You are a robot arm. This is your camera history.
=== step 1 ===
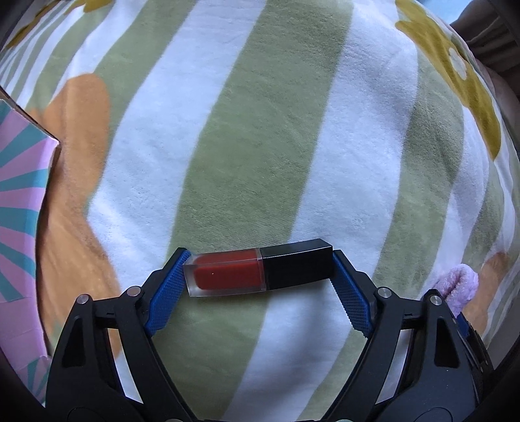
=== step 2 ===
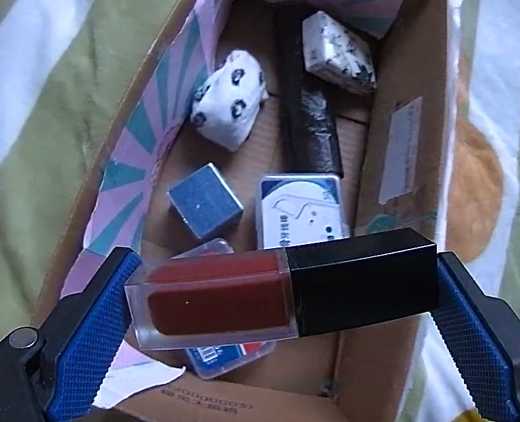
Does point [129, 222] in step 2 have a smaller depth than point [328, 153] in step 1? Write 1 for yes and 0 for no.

0

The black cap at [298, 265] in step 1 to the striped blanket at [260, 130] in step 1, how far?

About 7.2 centimetres.

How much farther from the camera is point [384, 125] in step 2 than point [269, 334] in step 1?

18.3 centimetres.

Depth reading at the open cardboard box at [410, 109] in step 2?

About 25.4 centimetres.

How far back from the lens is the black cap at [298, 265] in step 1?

About 9.2 centimetres.

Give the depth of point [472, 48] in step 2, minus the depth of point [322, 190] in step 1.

24.2 centimetres.

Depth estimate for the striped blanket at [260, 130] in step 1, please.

About 10.2 centimetres.

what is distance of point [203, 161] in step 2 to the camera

About 29.8 centimetres.

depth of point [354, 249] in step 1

About 10.4 centimetres.

